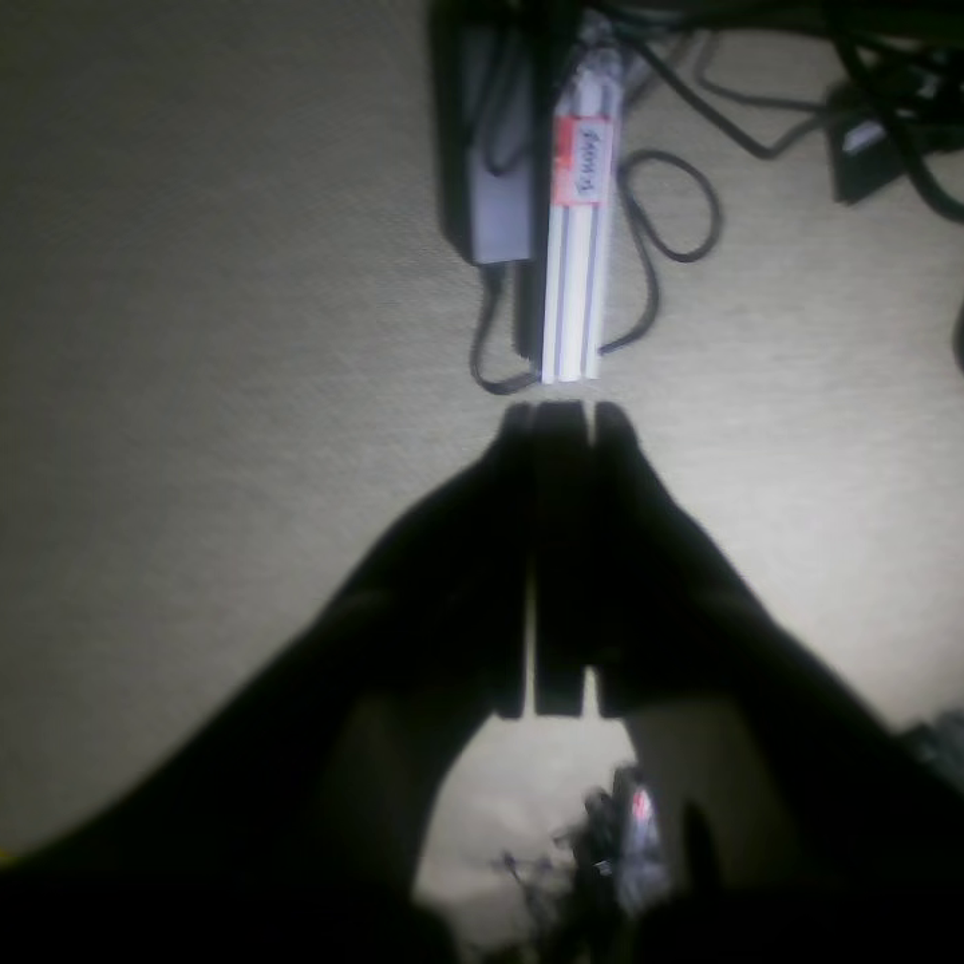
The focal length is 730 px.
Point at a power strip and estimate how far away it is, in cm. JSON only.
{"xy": [573, 256], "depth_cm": 69.8}
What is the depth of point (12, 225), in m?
0.586
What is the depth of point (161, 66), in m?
0.564
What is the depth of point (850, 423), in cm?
103.8
